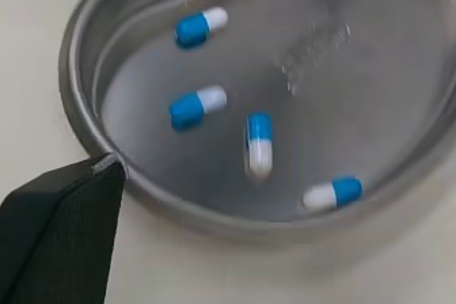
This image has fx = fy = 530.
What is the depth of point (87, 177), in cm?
8.3
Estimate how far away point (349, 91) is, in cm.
19.6
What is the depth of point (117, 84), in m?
0.176
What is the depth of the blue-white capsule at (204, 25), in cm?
19.6
